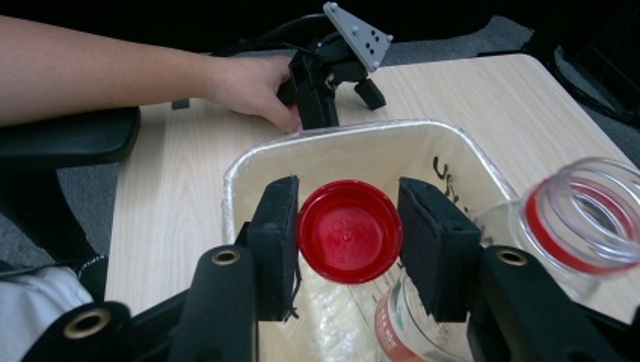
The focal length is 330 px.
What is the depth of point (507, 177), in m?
0.380
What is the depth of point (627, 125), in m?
1.353
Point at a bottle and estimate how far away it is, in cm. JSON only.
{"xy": [572, 222], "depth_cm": 9.1}
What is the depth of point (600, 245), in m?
0.089
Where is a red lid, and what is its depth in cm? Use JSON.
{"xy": [349, 225], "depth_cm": 9.6}
